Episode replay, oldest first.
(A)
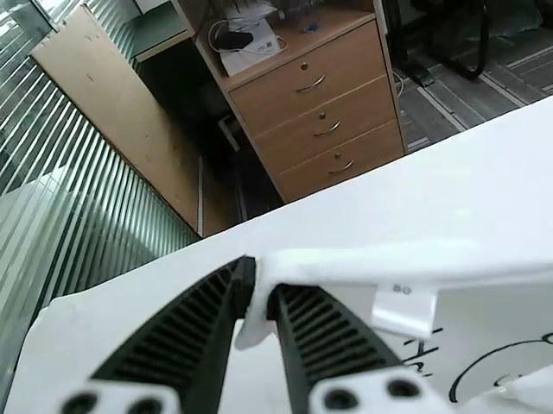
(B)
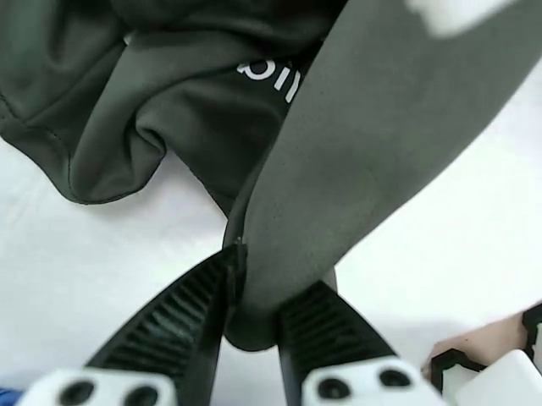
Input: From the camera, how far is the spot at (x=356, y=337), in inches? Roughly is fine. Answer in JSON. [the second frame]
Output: {"estimate_in": 4}
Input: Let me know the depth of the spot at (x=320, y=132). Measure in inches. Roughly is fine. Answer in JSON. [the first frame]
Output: {"estimate_in": 63}
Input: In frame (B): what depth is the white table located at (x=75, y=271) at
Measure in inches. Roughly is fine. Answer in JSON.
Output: {"estimate_in": 8}
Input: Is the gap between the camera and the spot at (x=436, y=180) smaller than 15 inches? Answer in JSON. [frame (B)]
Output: {"estimate": true}
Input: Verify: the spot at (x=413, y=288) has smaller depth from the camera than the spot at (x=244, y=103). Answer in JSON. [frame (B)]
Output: {"estimate": false}
